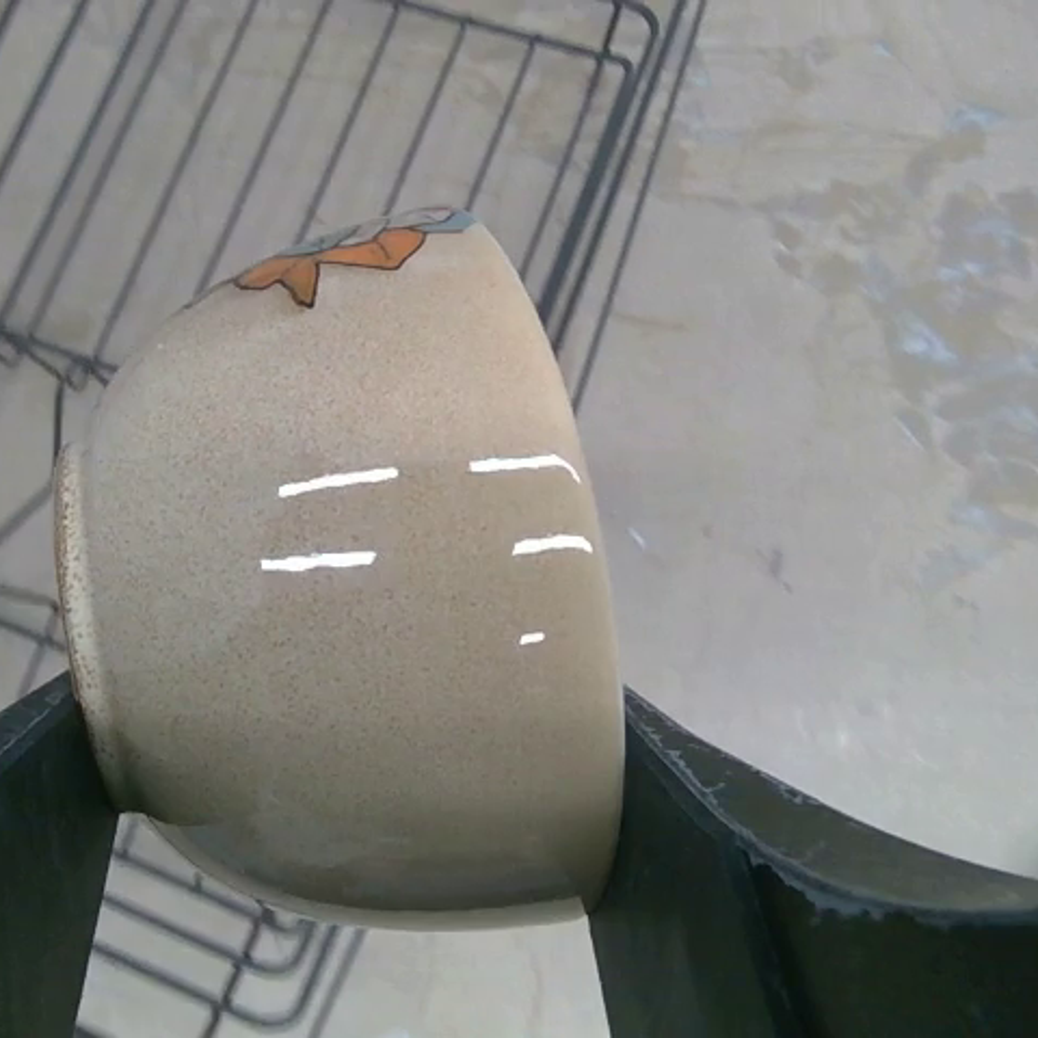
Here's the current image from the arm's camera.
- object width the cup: 60 mm
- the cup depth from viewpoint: 98 mm
